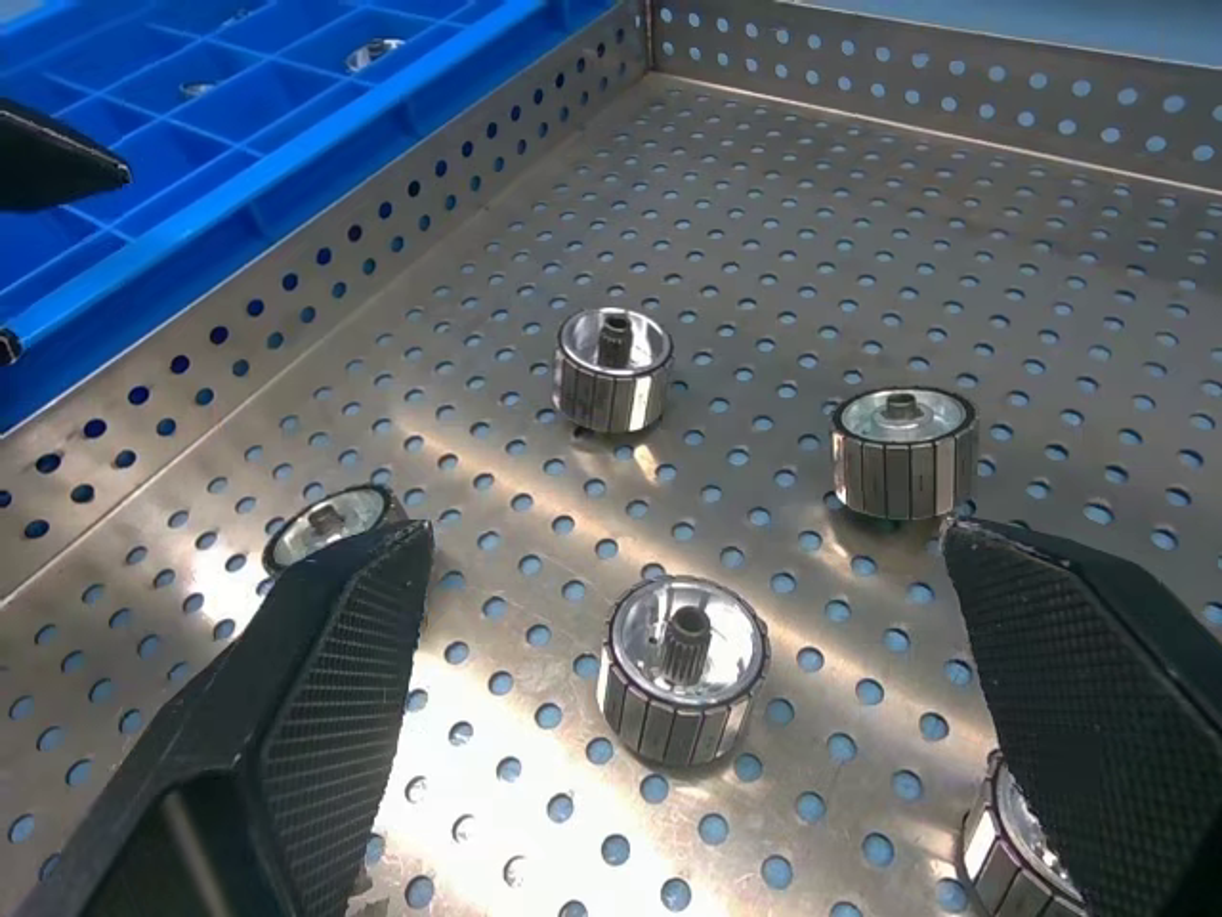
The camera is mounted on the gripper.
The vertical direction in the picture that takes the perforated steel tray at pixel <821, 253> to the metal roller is down.
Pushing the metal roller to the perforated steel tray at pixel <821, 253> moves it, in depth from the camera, farther
